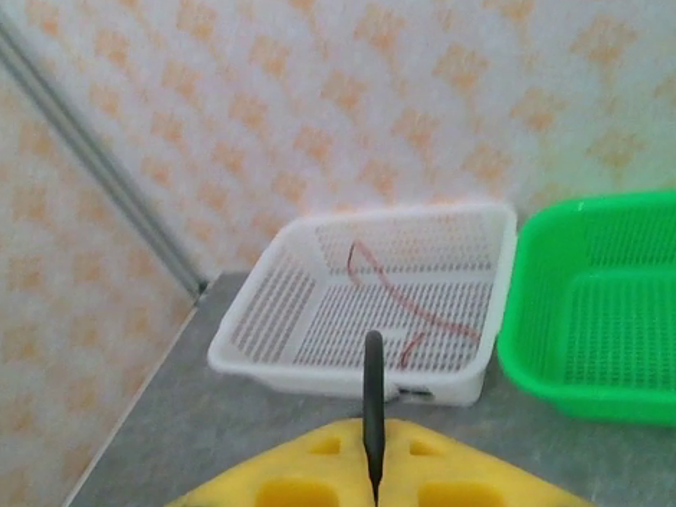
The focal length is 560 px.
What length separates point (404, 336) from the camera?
715mm

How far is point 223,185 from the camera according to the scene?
0.846 m

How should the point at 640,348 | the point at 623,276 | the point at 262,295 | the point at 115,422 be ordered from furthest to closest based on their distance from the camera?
the point at 115,422, the point at 262,295, the point at 623,276, the point at 640,348

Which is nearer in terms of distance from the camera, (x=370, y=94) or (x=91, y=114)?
(x=370, y=94)

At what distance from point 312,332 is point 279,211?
18.8 cm

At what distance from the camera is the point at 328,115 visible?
0.687 metres

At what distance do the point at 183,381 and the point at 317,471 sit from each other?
81.0 centimetres

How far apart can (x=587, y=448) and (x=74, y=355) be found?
2.309 feet

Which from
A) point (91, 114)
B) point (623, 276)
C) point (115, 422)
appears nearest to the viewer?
point (623, 276)

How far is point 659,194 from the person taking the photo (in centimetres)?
58.7

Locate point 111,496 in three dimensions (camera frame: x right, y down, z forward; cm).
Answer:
(-28.3, 30.5, 73.3)

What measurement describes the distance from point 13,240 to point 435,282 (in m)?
0.569

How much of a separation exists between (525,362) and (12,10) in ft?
2.508

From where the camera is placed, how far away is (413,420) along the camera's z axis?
2.062ft

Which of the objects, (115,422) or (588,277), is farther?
(115,422)

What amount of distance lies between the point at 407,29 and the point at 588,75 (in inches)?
7.43

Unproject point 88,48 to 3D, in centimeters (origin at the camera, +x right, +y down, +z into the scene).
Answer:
(-32.3, -26.7, 74.5)

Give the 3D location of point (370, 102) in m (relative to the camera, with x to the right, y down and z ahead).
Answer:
(0.038, -0.176, 0.651)

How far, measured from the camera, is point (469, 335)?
2.205 feet

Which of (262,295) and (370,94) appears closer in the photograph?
(370,94)

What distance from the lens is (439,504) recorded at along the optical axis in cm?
7.1

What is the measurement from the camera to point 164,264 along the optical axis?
0.996 meters

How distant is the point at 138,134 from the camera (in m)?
0.830
